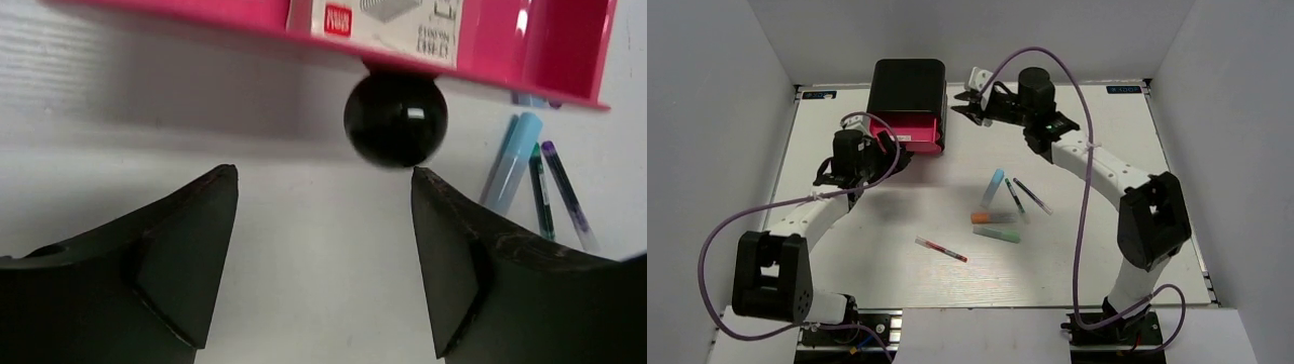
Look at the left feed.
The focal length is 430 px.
Query: Find the left/right offset of the white printed box at <374, 3> relative to the tips of the gripper. Answer in centimeters.
Result: 1.6 cm right
Query: Work out how far the gripper fingertips are from the highlighter at <510, 161>. Answer in centimeters.
Result: Approximately 25.4 cm
